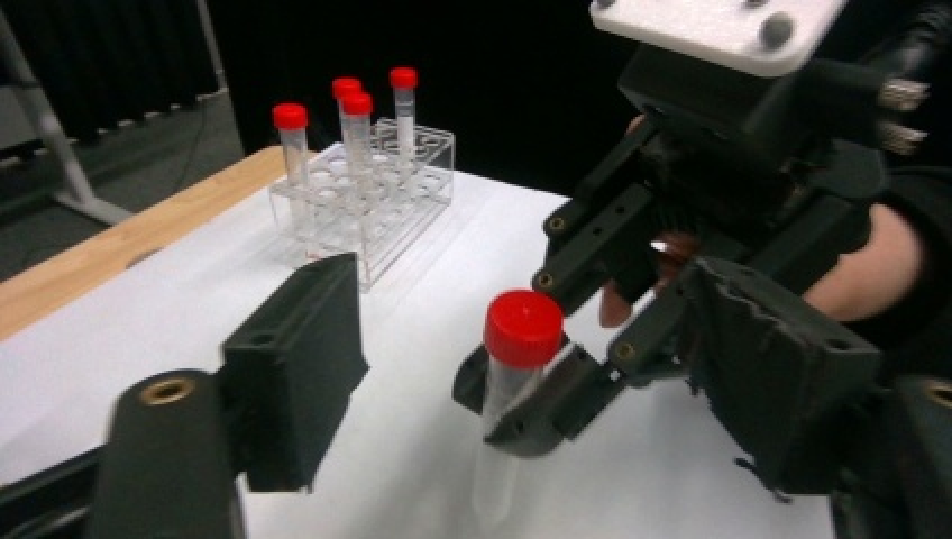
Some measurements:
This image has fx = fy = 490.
width of the red cap near (524, 317): 0.8 in
measured depth of the red cap near (524, 317): 5.3 in
